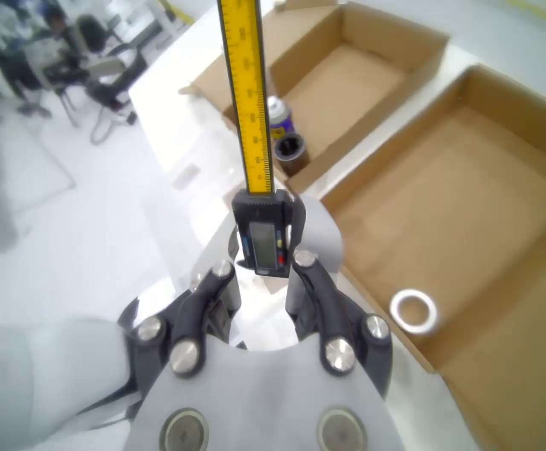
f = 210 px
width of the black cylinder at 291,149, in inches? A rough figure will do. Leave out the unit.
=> 2
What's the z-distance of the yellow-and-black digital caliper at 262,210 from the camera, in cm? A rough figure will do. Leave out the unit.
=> 11
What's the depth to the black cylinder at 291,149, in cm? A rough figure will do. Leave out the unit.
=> 32
